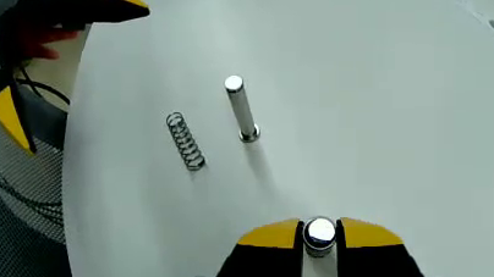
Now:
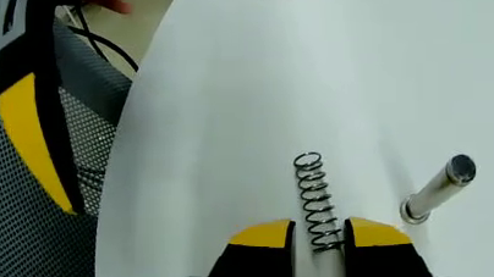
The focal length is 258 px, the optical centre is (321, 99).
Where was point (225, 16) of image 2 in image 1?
[122, 49]
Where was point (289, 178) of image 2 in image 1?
[170, 137]
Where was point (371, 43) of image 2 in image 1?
[219, 40]
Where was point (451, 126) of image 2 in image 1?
[276, 78]
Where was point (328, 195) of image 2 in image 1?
[194, 140]
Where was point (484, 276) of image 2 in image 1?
[319, 173]
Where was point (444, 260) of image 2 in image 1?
[279, 165]
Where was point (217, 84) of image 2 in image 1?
[122, 96]
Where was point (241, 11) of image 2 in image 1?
[132, 42]
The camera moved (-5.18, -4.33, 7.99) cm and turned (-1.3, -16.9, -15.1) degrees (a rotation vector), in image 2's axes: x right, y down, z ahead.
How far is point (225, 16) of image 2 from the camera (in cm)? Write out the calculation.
Same point in image 1: (122, 49)
Lens distortion: too large to triangulate
Depth ≈ 24.1 cm
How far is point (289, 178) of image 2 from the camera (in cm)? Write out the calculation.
Same point in image 1: (170, 137)
Lens distortion: too large to triangulate
Depth ≈ 13.7 cm
